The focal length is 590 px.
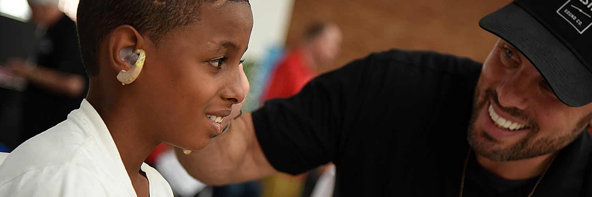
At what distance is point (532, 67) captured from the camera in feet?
4.47

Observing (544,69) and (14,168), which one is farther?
(544,69)

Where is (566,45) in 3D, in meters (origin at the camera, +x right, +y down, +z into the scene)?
(0.62, -0.12, 1.34)

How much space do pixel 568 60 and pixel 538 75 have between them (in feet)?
0.23

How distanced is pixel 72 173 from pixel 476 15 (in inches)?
231

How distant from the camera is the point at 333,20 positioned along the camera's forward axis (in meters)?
6.34

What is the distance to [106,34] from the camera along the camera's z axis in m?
0.88

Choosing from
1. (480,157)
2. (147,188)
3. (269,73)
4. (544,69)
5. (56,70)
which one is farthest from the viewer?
(269,73)

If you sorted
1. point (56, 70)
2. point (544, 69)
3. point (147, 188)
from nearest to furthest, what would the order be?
1. point (147, 188)
2. point (544, 69)
3. point (56, 70)

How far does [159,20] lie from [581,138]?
1.21 metres

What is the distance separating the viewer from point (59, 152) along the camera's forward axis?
81 cm

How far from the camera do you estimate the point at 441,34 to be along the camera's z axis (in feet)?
20.4

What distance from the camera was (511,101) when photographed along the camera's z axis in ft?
4.52

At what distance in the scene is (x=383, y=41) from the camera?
6.39m

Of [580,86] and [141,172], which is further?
[580,86]

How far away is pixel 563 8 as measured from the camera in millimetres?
1363

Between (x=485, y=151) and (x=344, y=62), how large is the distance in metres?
5.01

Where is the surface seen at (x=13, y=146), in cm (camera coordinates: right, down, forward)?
(-142, 24, 295)

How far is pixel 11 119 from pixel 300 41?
2694 millimetres

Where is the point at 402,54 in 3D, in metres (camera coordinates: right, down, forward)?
(0.31, -0.13, 1.74)

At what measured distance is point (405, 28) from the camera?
6.32 meters

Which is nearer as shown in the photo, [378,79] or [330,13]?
[378,79]

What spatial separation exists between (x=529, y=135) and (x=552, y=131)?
54mm
